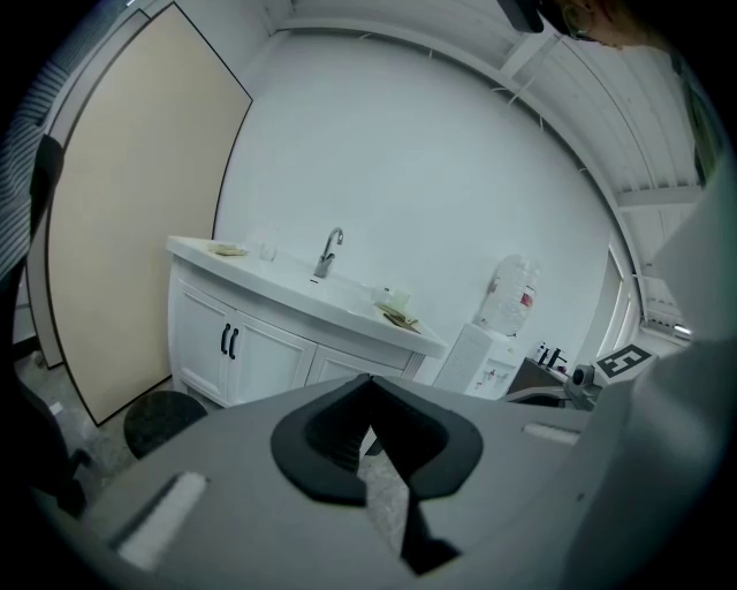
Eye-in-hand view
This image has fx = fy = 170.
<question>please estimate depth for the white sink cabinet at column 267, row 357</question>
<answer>0.507 metres.</answer>
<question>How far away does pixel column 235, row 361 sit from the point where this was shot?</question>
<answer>0.502 metres.</answer>
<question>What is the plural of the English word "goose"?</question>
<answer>Geese</answer>
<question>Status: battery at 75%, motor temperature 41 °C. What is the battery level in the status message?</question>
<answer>75%</answer>
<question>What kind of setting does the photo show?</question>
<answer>It shows an indoor room with white walls and a sink area.</answer>
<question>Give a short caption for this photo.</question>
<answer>Gripper view of a white sink cabinet</answer>
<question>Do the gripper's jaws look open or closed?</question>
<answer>The tips look closed or nearly closed, with a gap between the jaws further back.</answer>
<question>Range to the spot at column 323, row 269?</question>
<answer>0.823 metres.</answer>
